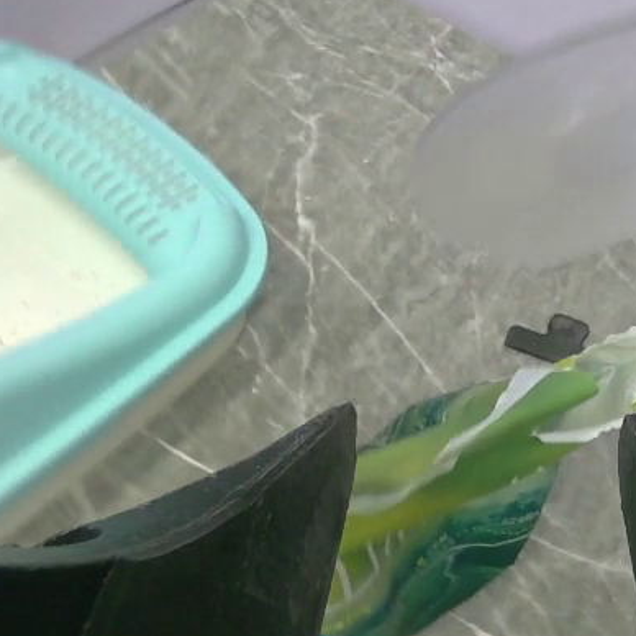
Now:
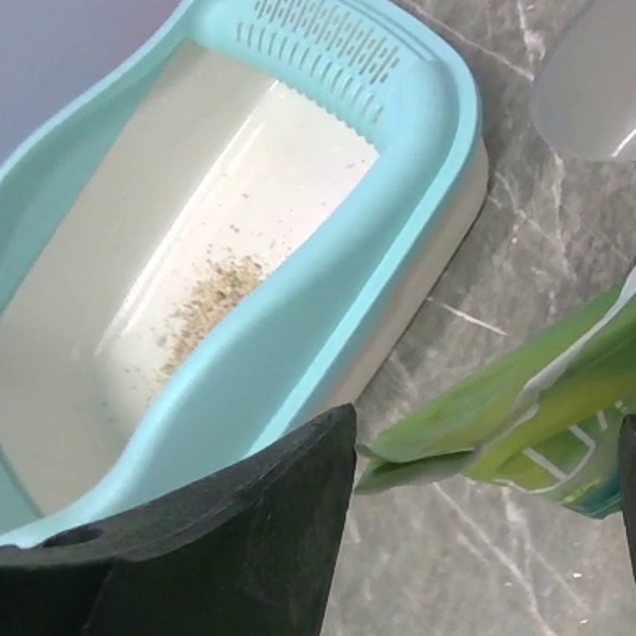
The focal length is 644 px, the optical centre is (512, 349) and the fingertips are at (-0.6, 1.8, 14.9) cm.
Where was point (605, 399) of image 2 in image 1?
[400, 523]
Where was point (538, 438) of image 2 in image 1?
[355, 543]
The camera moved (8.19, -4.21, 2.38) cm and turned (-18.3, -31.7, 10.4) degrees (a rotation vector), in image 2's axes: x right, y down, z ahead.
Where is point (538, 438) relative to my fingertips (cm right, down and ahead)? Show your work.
Match in image 1: (355, 543)
Lens distortion: small
Without the rotation = (355, 543) rotated by (18.3, 31.7, -10.4) degrees = (740, 322)
Shift in x = 740 − 538 = 202 px
Pixels from centre = 740 − 512 = 228 px
Depth = (focal length × move right − pixels from centre × move ahead) / shift = (644 × 8.19 − 228 × 2.38) / 202 = (5274.36 − 542.64) / 202 = 4731.72 / 202 = 23.4 cm
Right of the camera = (x − centre x) × depth / focal length = (538 − 512) × 23.4 / 644 = 0.9 cm
Down from the camera = (y − centre y) × depth / focal length = (438 − 349) × 23.4 / 644 = 3.2 cm
From the fingertips = (right, down, depth) − fingertips = (0.9, 3.2, 23.4) − (-0.6, 1.8, 14.9) = (1.5, 1.4, 8.5) cm
Between the fingers? no
